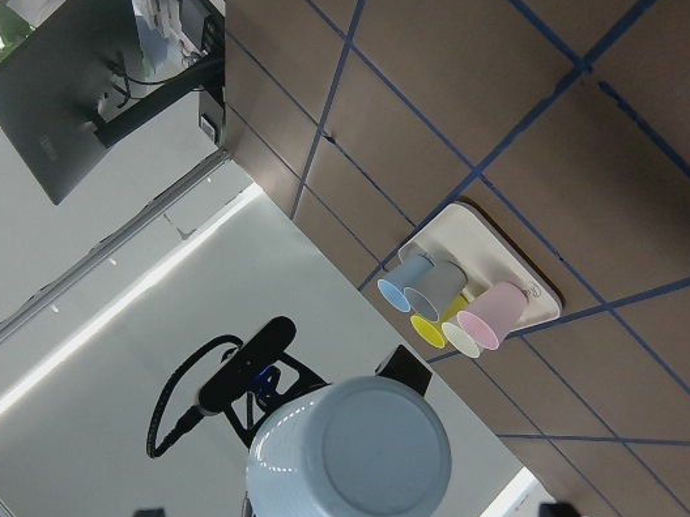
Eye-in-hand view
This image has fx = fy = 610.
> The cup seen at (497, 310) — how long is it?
9.8 centimeters
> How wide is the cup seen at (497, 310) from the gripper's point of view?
6.7 centimeters
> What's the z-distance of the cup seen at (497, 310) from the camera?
89.3 centimeters
